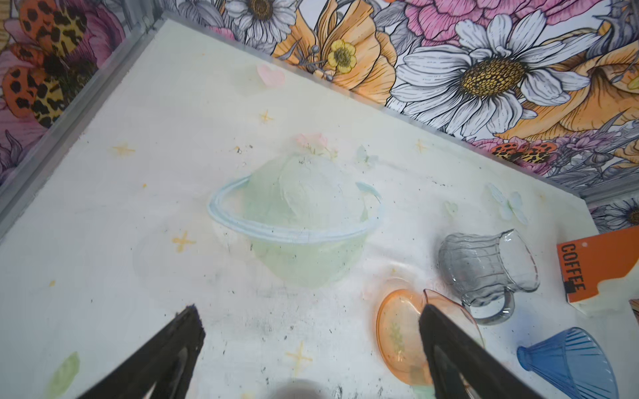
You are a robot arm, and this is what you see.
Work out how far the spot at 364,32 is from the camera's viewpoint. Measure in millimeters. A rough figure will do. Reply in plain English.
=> Roughly 404 millimeters.
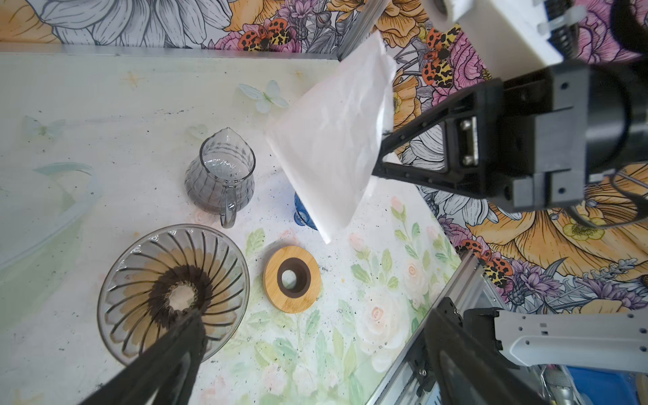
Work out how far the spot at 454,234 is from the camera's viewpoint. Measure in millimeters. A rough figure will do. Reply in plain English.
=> Roughly 725 millimeters.
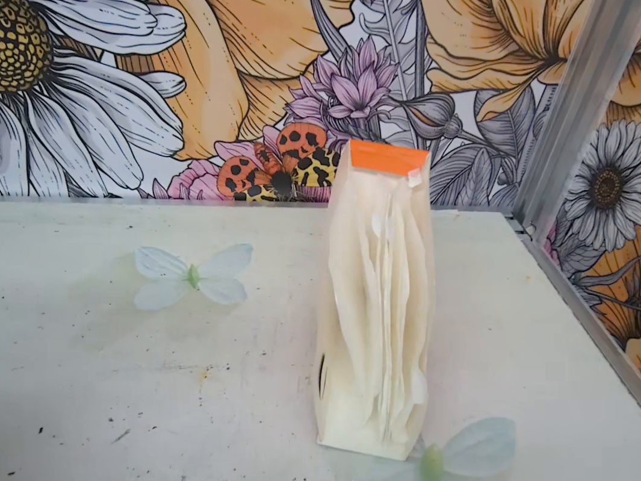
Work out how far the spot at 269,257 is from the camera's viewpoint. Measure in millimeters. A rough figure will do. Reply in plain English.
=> Roughly 385 millimeters.
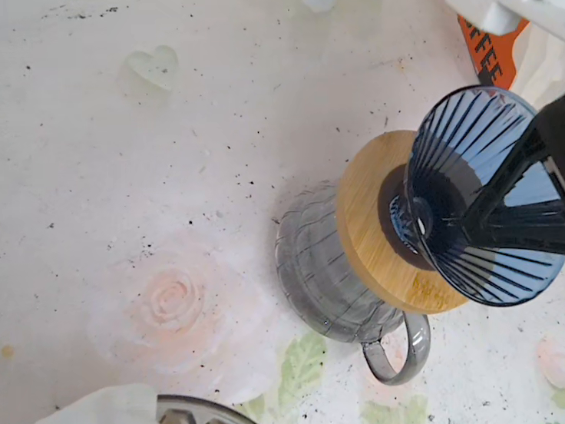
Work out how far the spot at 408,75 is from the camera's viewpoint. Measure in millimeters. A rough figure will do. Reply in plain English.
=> Roughly 460 millimeters.
